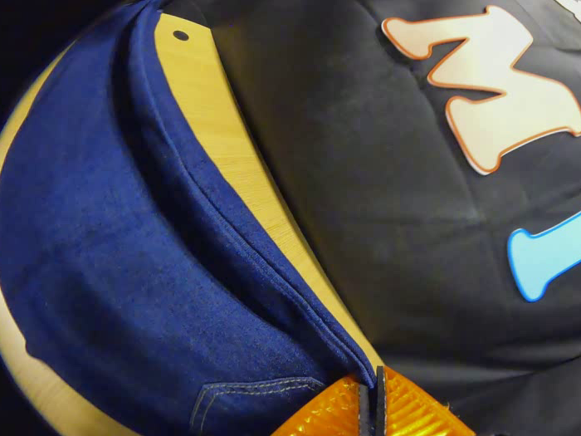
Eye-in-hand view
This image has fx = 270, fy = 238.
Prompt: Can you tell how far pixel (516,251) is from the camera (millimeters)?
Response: 349

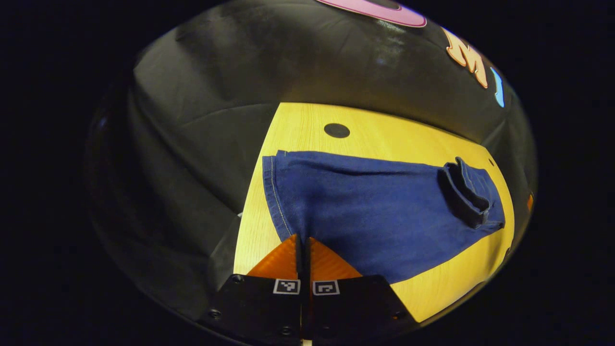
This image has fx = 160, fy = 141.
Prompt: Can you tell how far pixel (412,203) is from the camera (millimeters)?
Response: 196

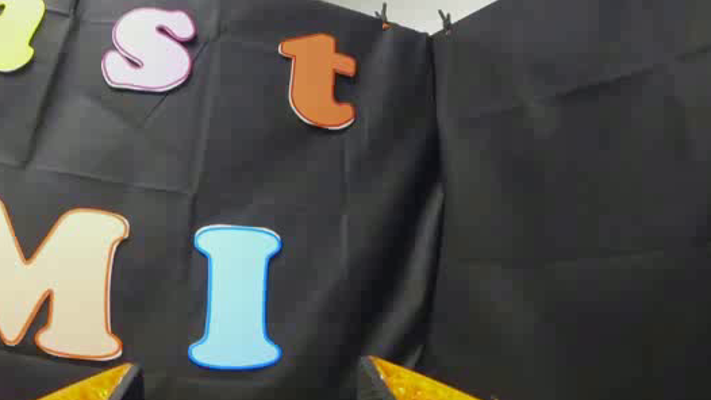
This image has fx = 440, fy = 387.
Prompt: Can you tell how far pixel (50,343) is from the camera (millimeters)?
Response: 577

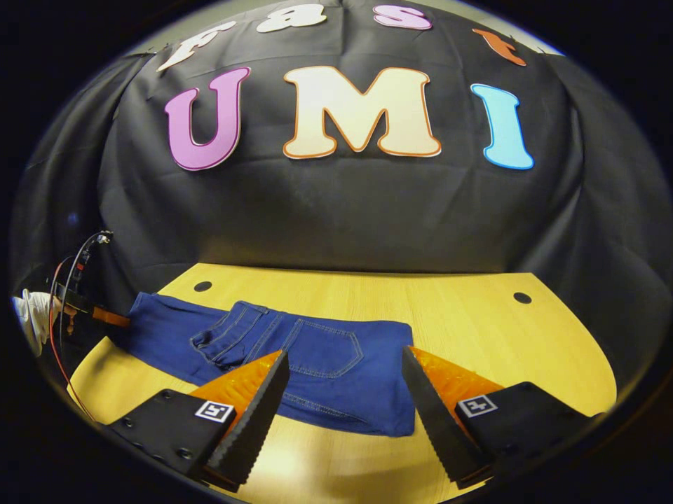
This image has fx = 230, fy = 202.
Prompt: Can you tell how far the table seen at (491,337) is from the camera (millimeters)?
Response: 327

